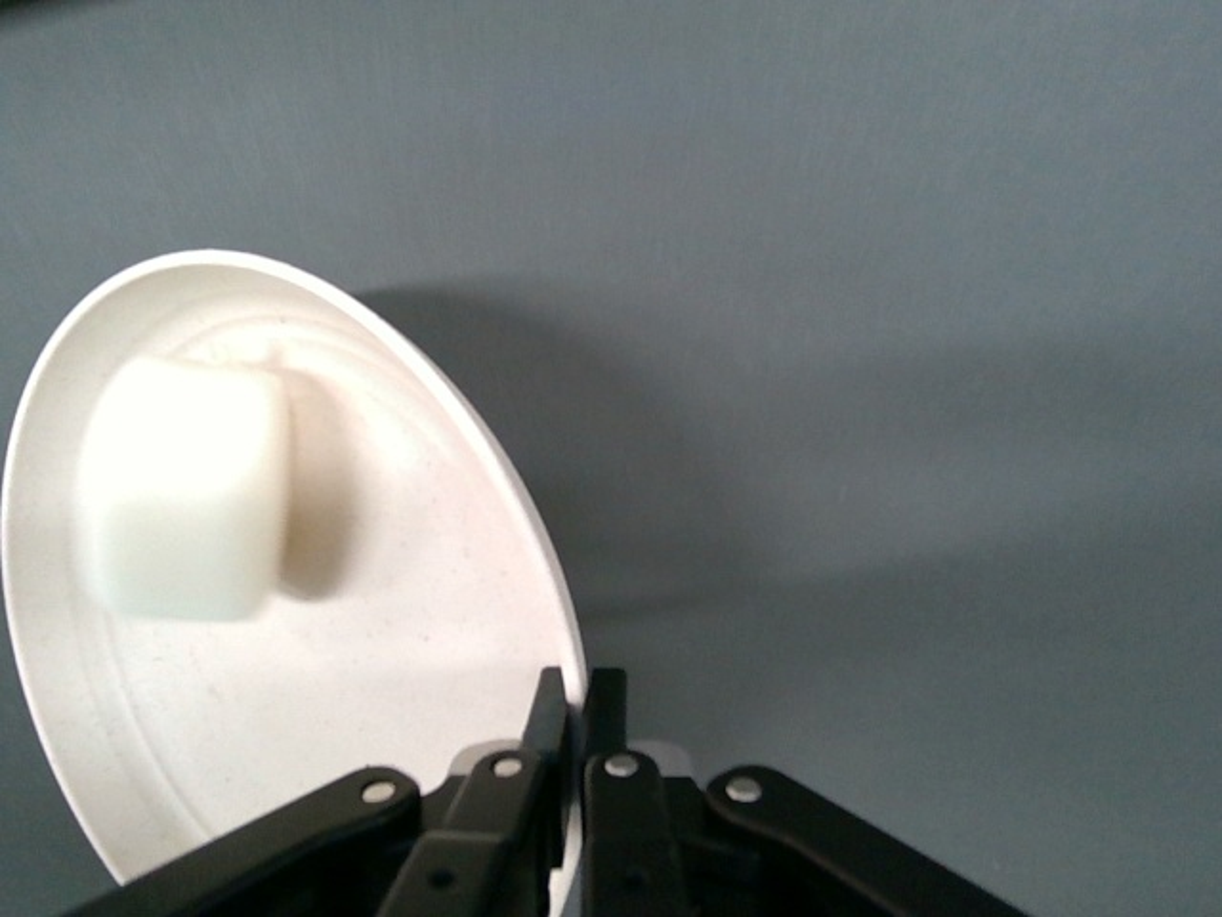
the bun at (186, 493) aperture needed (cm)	5.8
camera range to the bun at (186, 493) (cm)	19.4
